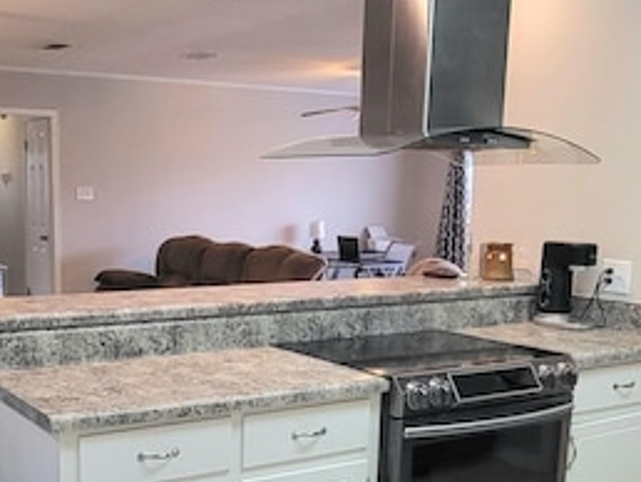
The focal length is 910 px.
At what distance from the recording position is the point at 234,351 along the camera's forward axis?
9.38 feet

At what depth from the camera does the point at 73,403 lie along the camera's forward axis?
2107 millimetres

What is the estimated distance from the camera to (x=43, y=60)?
7.37 meters

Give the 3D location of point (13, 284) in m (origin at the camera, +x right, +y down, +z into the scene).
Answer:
(-3.19, 0.45, 9.16)

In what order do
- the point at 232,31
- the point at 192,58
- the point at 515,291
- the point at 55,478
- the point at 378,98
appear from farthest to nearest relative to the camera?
the point at 192,58 → the point at 232,31 → the point at 515,291 → the point at 378,98 → the point at 55,478

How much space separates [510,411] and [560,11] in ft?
5.94

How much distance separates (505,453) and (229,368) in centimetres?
89

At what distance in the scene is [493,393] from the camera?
269cm

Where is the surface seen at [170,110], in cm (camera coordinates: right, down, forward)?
(-143, -121, 865)

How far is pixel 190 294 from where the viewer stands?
3.09 meters

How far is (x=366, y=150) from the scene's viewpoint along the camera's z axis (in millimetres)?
3081

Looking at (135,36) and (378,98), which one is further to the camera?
(135,36)

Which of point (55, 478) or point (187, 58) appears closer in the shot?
point (55, 478)

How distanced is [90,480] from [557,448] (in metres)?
1.56

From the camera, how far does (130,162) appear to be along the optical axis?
8440mm

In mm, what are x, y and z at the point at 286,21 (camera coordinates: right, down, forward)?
(-223, -1314, 5749)

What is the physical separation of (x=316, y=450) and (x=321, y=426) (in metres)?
0.07

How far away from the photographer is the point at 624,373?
3.18m

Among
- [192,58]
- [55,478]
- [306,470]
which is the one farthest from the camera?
[192,58]

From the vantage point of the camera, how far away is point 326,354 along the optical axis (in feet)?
9.36

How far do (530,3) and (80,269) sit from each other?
5.37m

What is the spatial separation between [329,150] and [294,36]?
3427 mm

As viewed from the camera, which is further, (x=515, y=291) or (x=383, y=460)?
(x=515, y=291)
